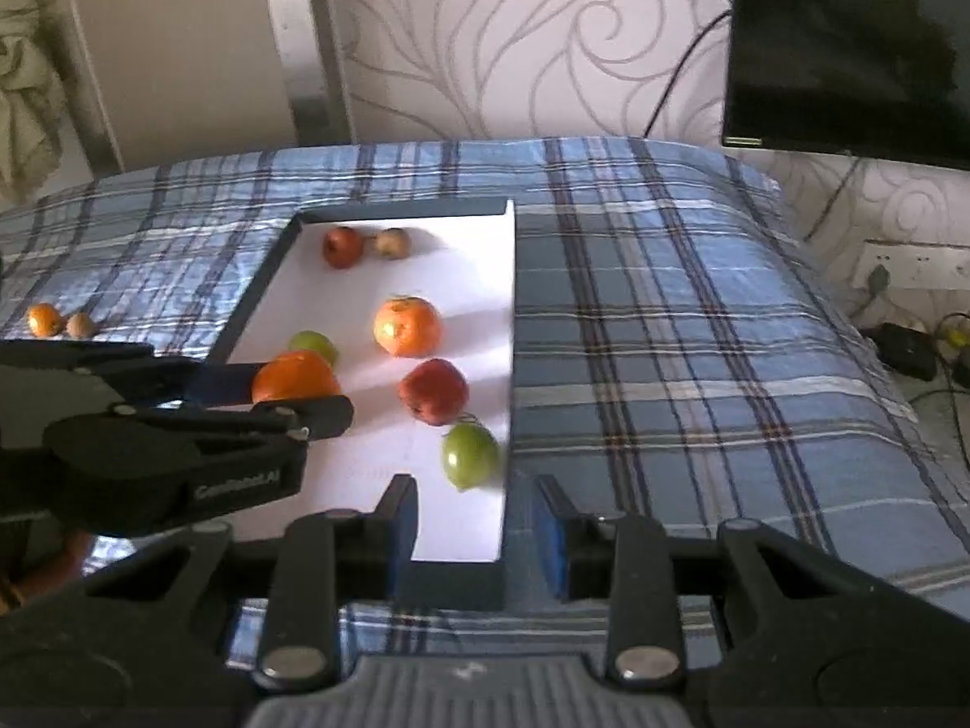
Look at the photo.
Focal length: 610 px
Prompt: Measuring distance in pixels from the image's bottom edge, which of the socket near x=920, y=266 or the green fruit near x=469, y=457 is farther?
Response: the socket

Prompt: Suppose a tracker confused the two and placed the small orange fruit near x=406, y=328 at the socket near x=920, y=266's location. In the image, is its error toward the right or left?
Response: right

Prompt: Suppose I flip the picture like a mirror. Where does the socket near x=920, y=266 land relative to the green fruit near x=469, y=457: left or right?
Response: left

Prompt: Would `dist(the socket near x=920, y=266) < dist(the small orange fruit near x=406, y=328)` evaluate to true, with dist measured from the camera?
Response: no

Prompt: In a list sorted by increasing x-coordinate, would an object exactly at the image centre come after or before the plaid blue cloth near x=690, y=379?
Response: before

